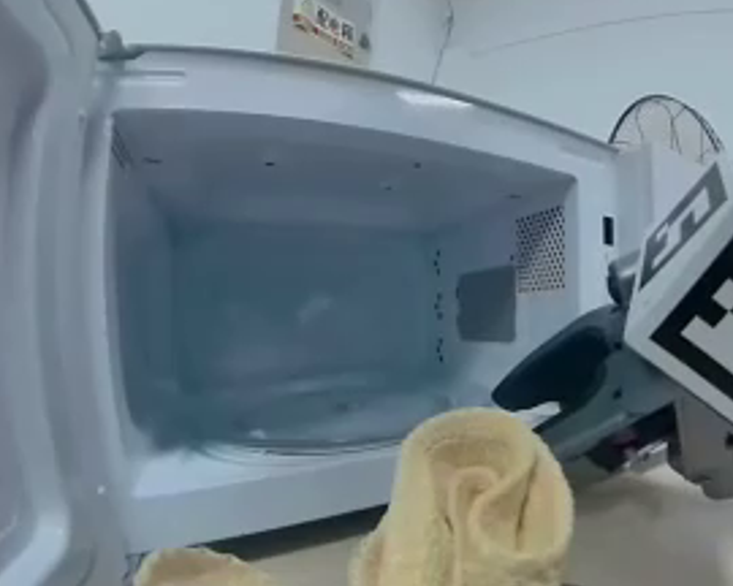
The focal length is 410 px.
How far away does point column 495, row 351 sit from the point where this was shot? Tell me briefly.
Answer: Approximately 374 millimetres.
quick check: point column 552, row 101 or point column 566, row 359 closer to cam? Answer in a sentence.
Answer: Point column 566, row 359 is nearer.
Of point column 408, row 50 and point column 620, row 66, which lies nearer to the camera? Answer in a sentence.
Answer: The closer one is point column 620, row 66.
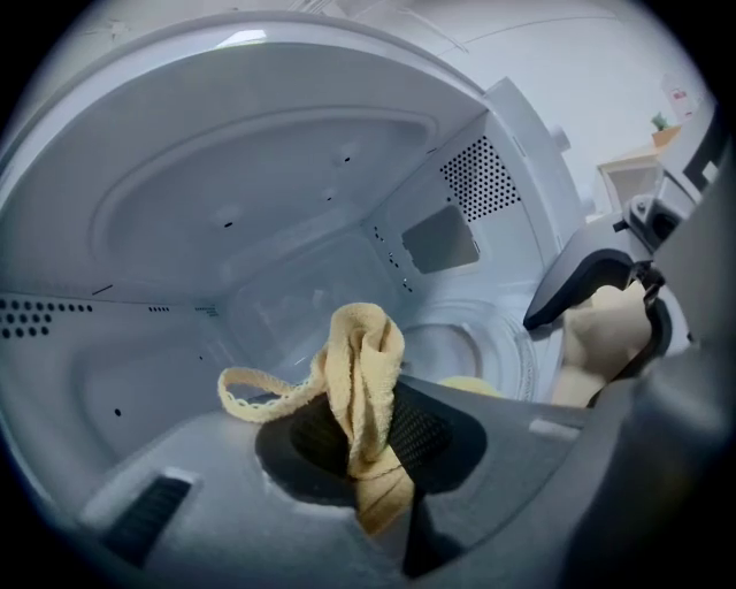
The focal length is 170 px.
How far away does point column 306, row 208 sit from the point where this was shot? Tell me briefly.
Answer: Approximately 186 millimetres.
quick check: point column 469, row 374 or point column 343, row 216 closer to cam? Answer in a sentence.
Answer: Point column 469, row 374 is nearer.
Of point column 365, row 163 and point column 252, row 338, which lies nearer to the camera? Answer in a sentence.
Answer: The closer one is point column 365, row 163.
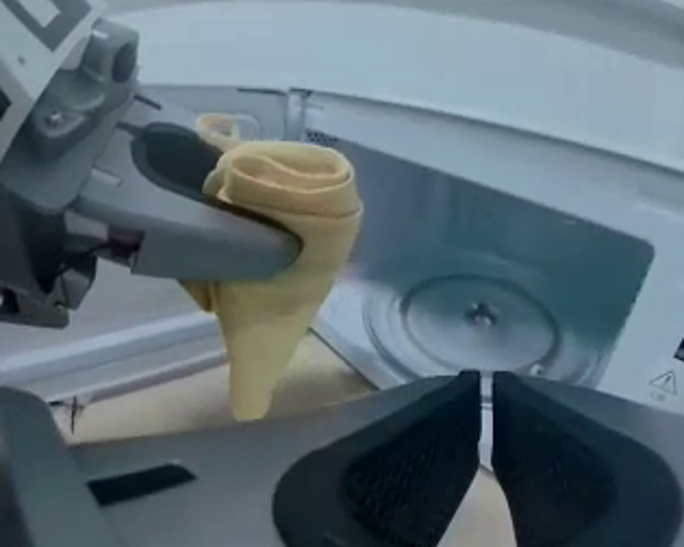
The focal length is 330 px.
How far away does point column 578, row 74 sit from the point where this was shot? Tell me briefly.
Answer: Approximately 732 millimetres.
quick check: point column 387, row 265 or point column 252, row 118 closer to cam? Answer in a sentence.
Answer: Point column 252, row 118 is nearer.
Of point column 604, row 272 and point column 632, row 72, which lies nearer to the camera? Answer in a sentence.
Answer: The closer one is point column 604, row 272.
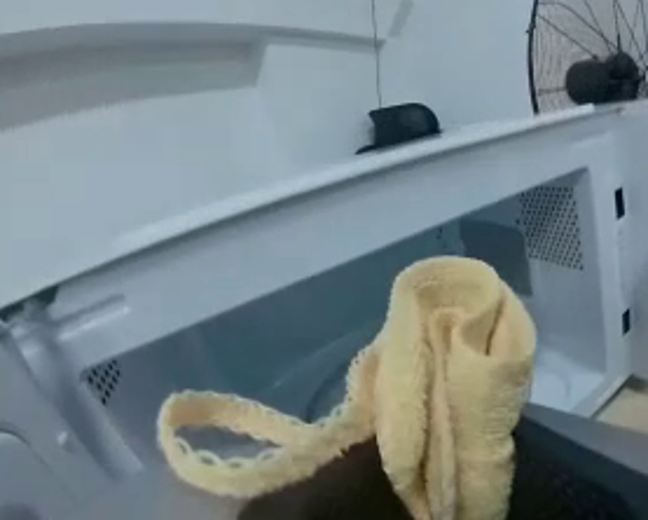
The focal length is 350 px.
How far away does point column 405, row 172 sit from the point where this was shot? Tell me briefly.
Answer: Approximately 148 millimetres.
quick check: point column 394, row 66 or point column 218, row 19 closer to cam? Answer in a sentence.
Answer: Point column 218, row 19 is nearer.
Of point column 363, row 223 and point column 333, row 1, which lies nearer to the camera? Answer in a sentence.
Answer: The closer one is point column 363, row 223.
